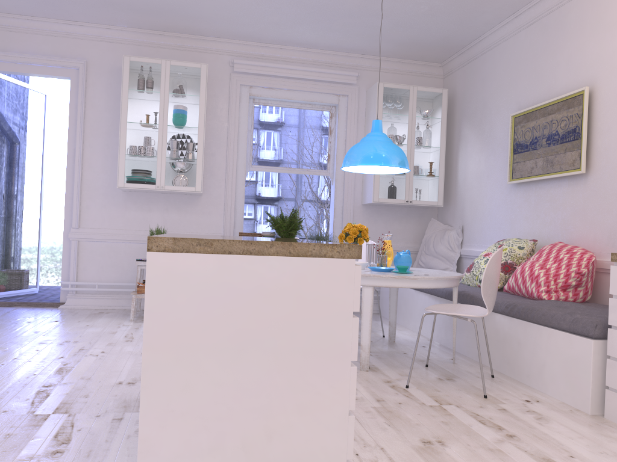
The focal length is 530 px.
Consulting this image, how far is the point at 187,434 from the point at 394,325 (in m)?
3.05

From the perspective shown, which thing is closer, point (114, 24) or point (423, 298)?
point (423, 298)

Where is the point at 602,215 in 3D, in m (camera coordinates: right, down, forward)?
(2.06, -0.11, 3.74)

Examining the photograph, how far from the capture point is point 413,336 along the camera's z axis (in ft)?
15.5

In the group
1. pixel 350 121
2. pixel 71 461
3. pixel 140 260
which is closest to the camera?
pixel 71 461

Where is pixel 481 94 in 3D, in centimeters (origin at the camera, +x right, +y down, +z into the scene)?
(176, -140, 544)

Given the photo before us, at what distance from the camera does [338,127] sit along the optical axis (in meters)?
6.11

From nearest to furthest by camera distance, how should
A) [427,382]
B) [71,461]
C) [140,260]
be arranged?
[71,461] < [427,382] < [140,260]

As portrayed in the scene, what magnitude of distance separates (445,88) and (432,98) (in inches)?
20.1

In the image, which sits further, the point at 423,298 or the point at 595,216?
the point at 423,298

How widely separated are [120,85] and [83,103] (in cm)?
41

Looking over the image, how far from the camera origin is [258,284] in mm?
1623

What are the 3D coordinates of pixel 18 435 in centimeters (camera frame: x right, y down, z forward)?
(-118, 83, 217)

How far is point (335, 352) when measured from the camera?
1.67 m

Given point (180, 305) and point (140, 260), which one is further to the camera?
point (140, 260)

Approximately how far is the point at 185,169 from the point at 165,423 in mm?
4041

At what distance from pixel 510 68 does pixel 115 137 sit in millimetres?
3972

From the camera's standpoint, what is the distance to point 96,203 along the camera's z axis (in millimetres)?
5558

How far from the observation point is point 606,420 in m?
2.67

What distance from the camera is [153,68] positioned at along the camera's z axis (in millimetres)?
5285

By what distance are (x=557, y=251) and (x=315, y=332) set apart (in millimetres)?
2734

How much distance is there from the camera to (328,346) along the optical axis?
5.47 ft

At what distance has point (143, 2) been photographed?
4901 mm
